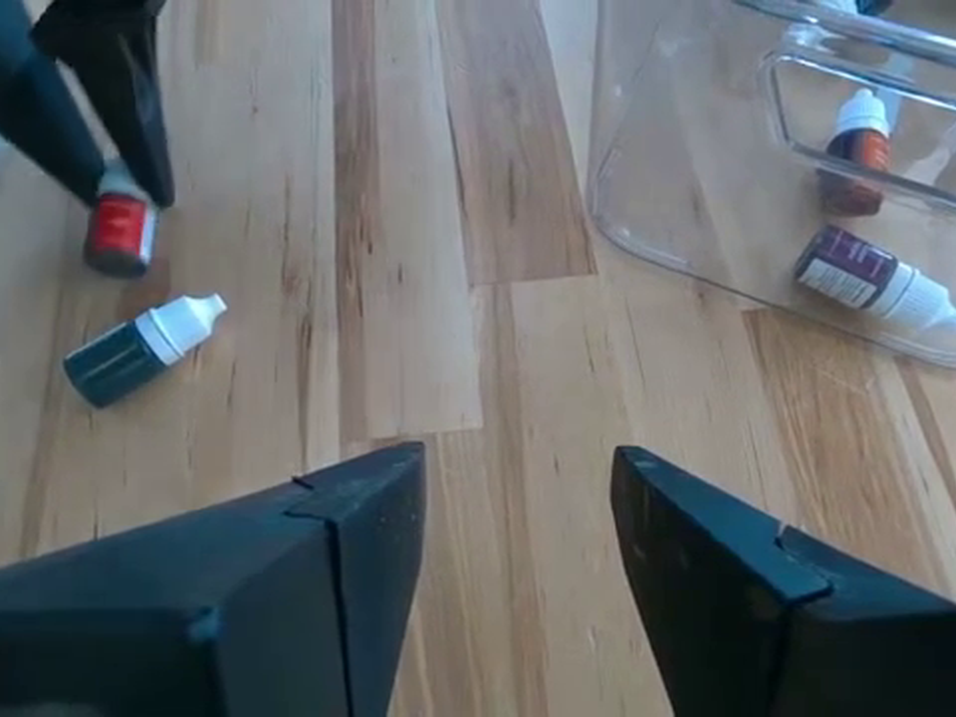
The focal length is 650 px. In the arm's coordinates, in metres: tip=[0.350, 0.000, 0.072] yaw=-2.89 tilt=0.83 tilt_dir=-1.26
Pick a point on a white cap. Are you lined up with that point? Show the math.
White cap: pixel (182, 319)
Going straight down, the gripper lands at: (520, 557)
Error right in the picture ~ -0.103 m
Error up in the picture ~ 0.067 m
Picture right, in the arm's axes = (cos(yaw), sin(yaw)) = (cos(-2.89), sin(-2.89)) = (-0.969, -0.249)
Picture up, in the arm's axes = (-sin(yaw), cos(yaw)) = (0.249, -0.969)
Move = error right * picture right + error up * picture up = -0.103 * (-0.969, -0.249) + 0.067 * (0.249, -0.969) = (0.116, -0.039) m
Goal = tip + move = (0.350, 0.000) + (0.116, -0.039) = (0.466, -0.039) m
Distance to move = sqrt(0.116**2 + (-0.039)**2) = 0.122 m
Lined up (within 0.02 m)? 0.122 >= 0.02, so no
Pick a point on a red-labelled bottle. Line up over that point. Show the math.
Red-labelled bottle: pixel (124, 216)
Going straight down, the gripper lands at: (520, 557)
Error right in the picture ~ -0.125 m
Error up in the picture ~ 0.101 m
Picture right, in the arm's axes = (cos(yaw), sin(yaw)) = (cos(-2.89), sin(-2.89)) = (-0.969, -0.249)
Picture up, in the arm's axes = (-sin(yaw), cos(yaw)) = (0.249, -0.969)
Move = error right * picture right + error up * picture up = -0.125 * (-0.969, -0.249) + 0.101 * (0.249, -0.969) = (0.146, -0.067) m
Goal = tip + move = (0.350, 0.000) + (0.146, -0.067) = (0.496, -0.067) m
Distance to move = sqrt(0.146**2 + (-0.067)**2) = 0.161 m
Lined up before the move (within 0.02 m)? 0.161 >= 0.02, so no
